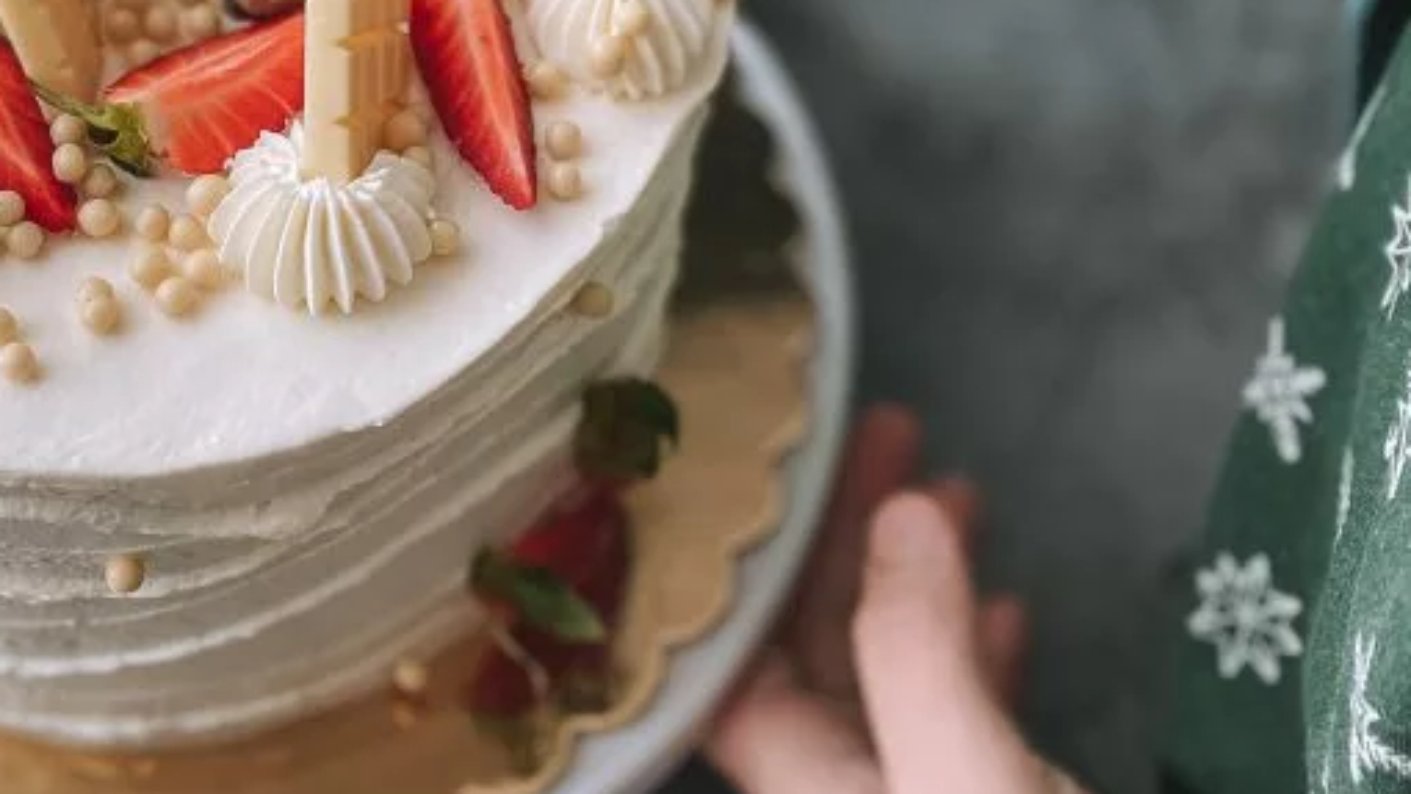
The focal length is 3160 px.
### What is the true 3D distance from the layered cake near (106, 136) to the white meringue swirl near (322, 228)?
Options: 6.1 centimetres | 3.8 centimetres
3.8 centimetres

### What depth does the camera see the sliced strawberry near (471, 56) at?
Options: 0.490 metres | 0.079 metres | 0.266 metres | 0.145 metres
0.490 metres

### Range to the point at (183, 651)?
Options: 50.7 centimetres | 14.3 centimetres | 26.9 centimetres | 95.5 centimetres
50.7 centimetres

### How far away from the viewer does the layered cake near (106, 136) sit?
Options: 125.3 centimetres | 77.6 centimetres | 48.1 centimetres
48.1 centimetres

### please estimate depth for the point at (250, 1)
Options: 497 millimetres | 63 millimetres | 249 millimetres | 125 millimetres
497 millimetres

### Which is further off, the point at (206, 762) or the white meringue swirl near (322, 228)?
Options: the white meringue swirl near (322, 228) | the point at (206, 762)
the point at (206, 762)

